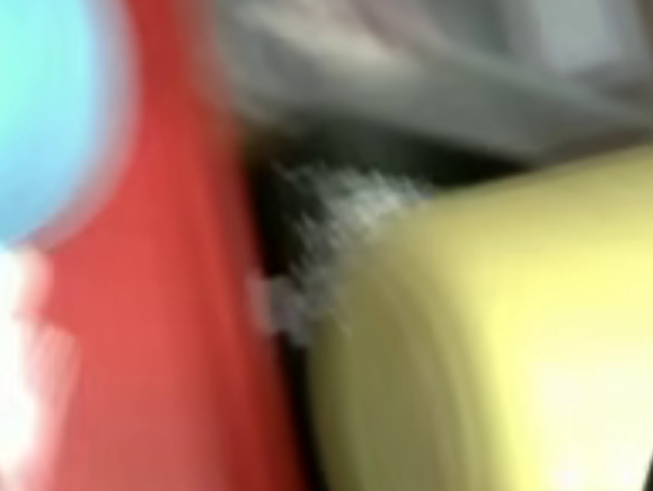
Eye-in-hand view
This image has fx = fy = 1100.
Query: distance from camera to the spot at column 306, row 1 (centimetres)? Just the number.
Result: 52.8
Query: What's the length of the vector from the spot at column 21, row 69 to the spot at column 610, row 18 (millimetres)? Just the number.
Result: 425
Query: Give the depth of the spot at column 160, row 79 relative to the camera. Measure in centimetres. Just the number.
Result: 47.0
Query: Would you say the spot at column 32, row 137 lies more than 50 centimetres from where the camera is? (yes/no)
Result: No.
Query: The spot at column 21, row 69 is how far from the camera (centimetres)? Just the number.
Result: 40.2
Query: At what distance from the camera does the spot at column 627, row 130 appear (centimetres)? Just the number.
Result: 66.3
